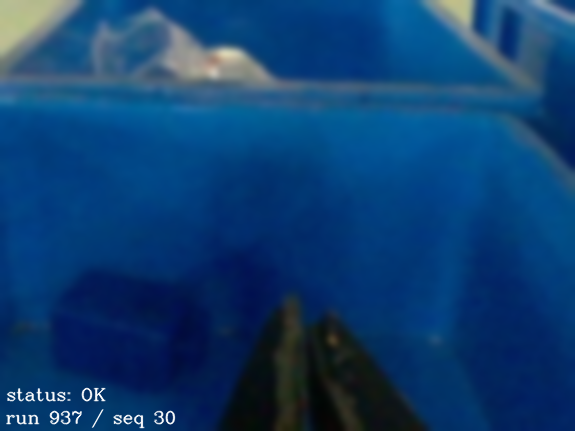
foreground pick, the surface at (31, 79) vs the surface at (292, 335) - the surface at (292, 335)
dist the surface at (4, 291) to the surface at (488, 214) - 29.5 cm
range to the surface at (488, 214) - 42.0 cm
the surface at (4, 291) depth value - 45.2 cm
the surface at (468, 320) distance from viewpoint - 45.2 cm
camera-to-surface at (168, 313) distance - 43.0 cm
